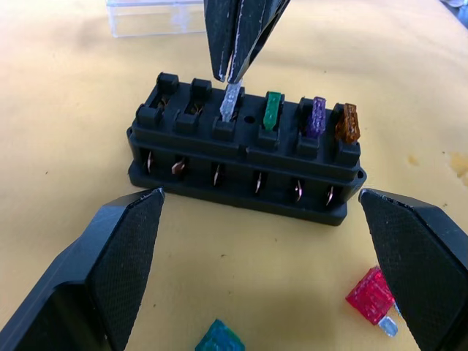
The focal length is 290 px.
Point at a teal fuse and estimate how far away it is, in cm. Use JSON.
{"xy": [270, 118], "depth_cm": 11.1}
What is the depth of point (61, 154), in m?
0.139
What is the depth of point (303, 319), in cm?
10.2
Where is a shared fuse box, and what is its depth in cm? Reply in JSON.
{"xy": [280, 157], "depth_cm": 11.2}
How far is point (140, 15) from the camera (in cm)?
22.9
